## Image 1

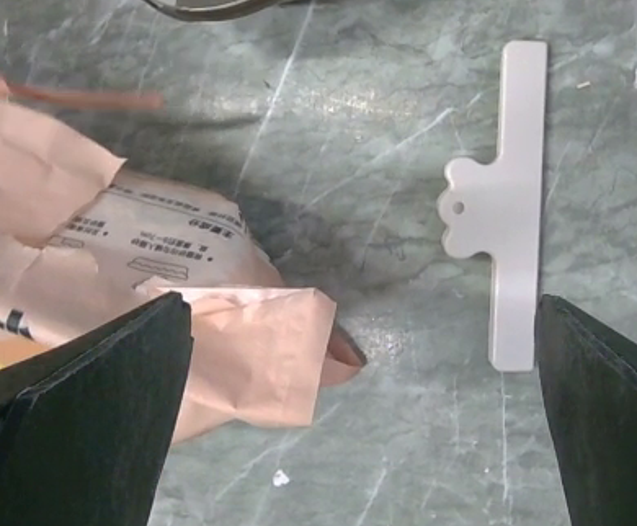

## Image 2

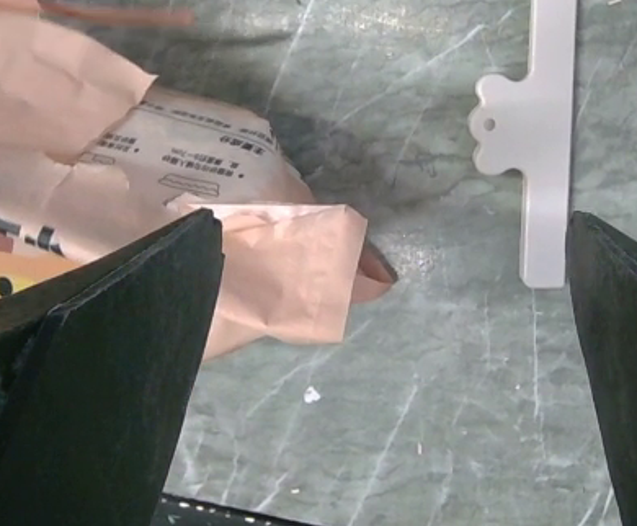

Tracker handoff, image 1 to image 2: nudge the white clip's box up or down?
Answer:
Up
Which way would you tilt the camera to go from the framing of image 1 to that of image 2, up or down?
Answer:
Down
